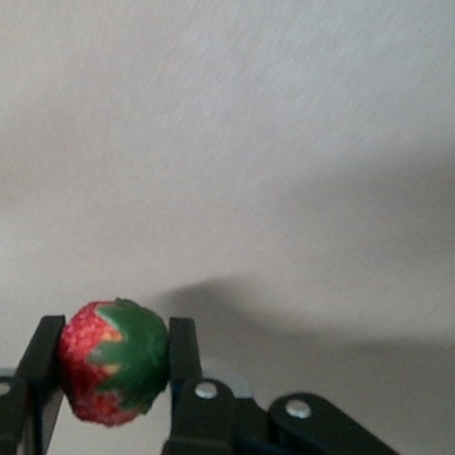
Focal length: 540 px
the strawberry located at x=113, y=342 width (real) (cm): 2.7
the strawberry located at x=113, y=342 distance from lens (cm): 12.9
